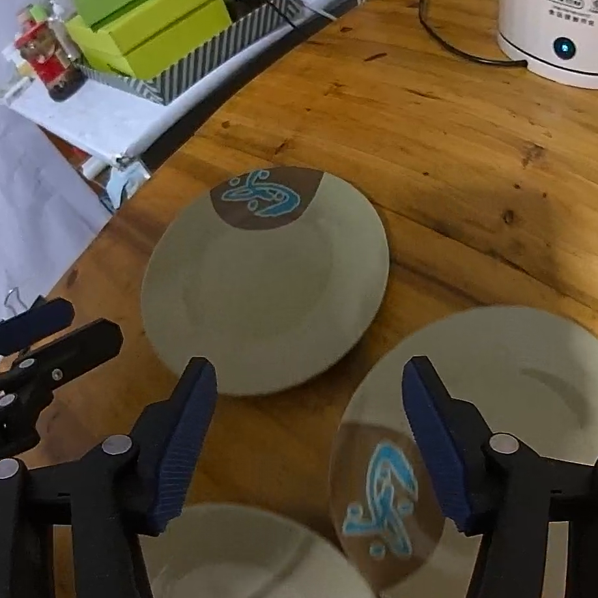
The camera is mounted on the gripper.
Is the beige plate at <268, 279> narrow enough to fit in the gripper, which opens to 12 cm?
Options: Yes | No
Answer: No
Would the kettle have to shift to the right or to the left to be centred horizontally in the shot?
Options: right | left
Answer: left
What displacement of the kettle at <576, 32>, in camera-frame left/right, up/down and forward/back, would make it coincide with the beige plate at <268, 279>?
Options: 24.1 cm to the left, 19.7 cm down, 0.2 cm forward | 24.1 cm to the left, 19.7 cm up, 0.2 cm forward | 24.1 cm to the right, 19.7 cm up, 0.2 cm forward | 24.1 cm to the right, 19.7 cm down, 0.2 cm forward
Answer: 24.1 cm to the left, 19.7 cm down, 0.2 cm forward
